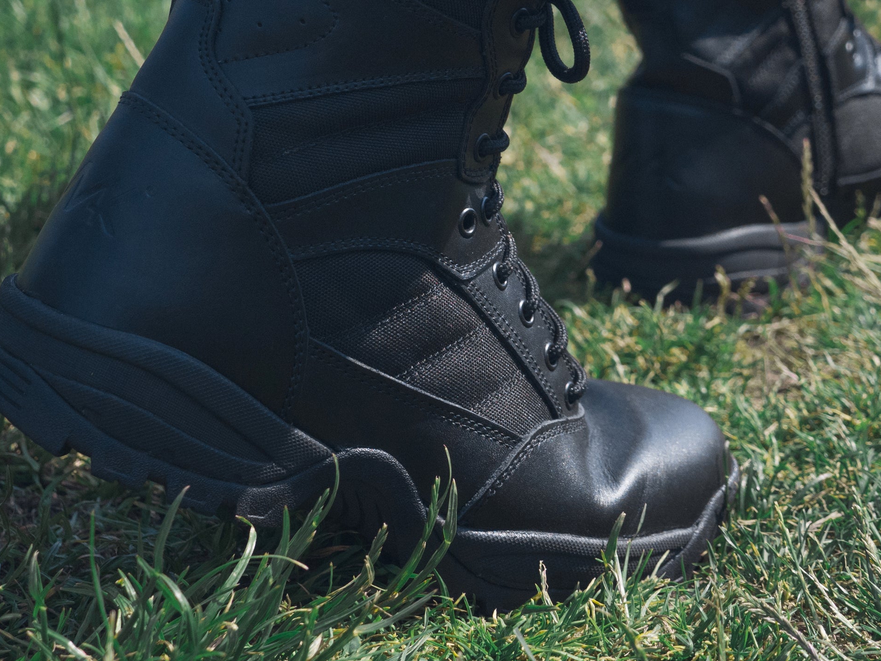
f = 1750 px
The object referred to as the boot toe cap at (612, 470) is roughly 108 millimeters long.
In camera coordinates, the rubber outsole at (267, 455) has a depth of 641 millimeters.
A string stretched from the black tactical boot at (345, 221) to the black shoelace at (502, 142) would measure 80 millimeters.
